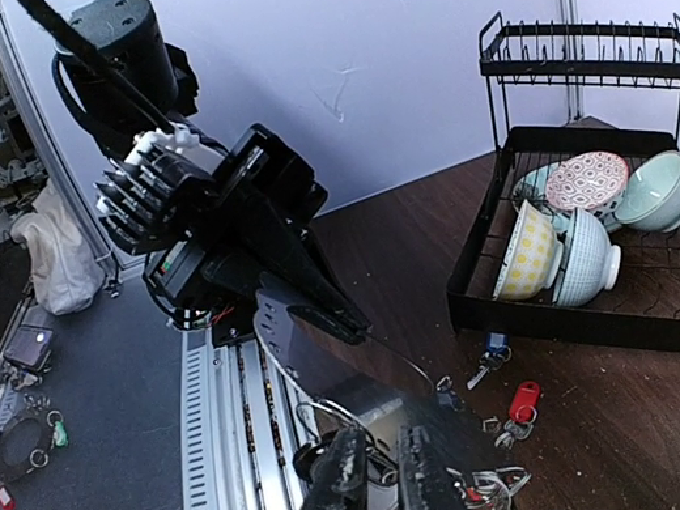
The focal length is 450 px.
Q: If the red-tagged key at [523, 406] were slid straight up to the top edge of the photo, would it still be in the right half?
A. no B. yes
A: B
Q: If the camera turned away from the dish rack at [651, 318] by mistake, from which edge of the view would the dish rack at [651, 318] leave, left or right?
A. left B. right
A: B
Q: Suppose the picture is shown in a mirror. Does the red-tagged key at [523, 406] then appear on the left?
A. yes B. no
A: A
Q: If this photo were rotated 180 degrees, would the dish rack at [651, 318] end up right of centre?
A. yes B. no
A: B
